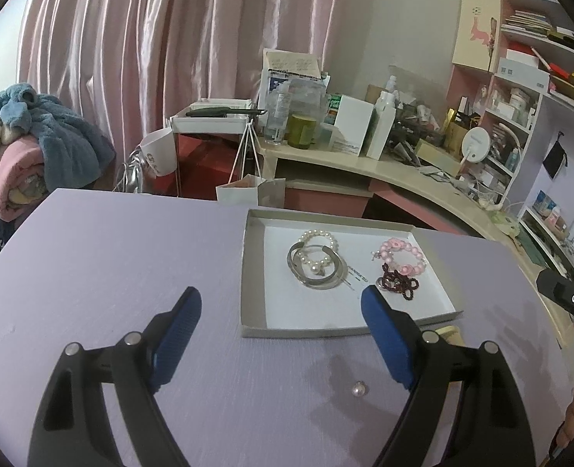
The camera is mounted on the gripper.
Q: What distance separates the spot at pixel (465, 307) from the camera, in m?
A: about 0.294 m
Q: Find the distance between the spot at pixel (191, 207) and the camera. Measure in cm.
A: about 36.9 cm
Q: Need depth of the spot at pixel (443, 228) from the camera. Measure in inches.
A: about 25.7 in
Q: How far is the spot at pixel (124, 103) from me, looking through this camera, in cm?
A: about 70.6 cm
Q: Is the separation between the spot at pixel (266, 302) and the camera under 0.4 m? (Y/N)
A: Y
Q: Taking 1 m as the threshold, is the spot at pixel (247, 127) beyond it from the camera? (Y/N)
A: N
